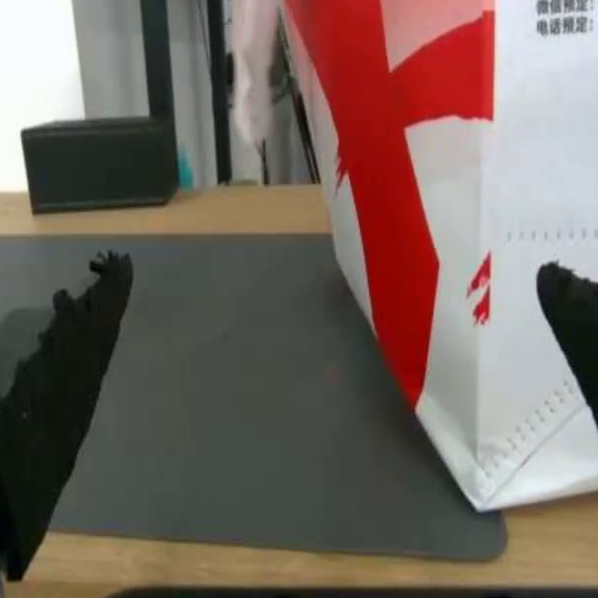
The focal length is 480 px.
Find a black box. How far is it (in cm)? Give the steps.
Pixel: (110, 160)
Endpoints: (26, 169), (176, 158)
Apparent span = √((176 − 26)² + (169 − 158)²) = 150 px
True span ≈ 21.6 cm
Depth = focal length × true span ÷ apparent span = 480 × 21.6 ÷ 150 = 69.1 cm
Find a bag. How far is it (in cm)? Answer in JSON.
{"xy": [535, 91], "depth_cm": 19.4}
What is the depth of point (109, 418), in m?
0.290
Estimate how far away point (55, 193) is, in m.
0.716
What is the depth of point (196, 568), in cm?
20.2
